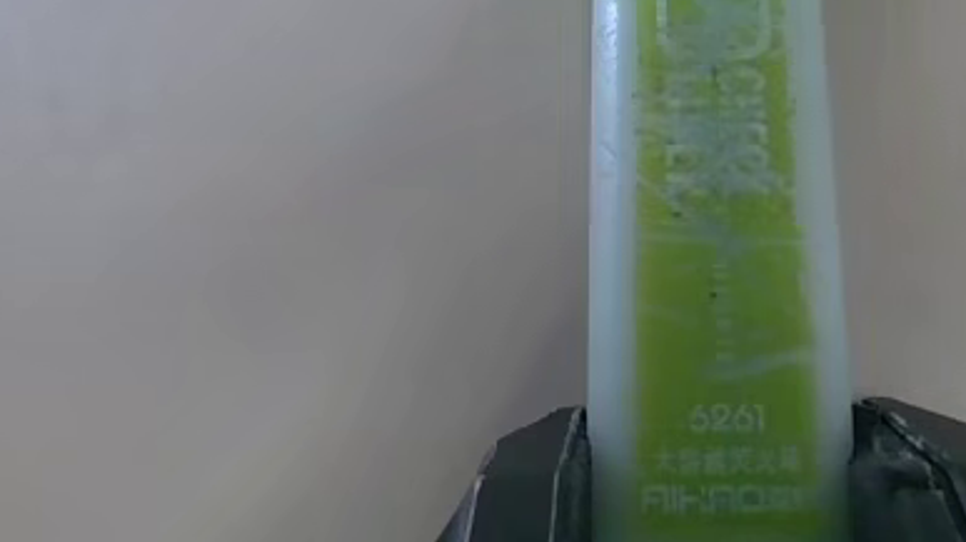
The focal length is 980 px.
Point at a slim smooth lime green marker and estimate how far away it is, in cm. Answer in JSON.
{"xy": [722, 393], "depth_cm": 8.6}
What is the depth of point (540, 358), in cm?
10.1
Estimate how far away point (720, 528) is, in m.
0.08
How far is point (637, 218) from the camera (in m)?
0.09
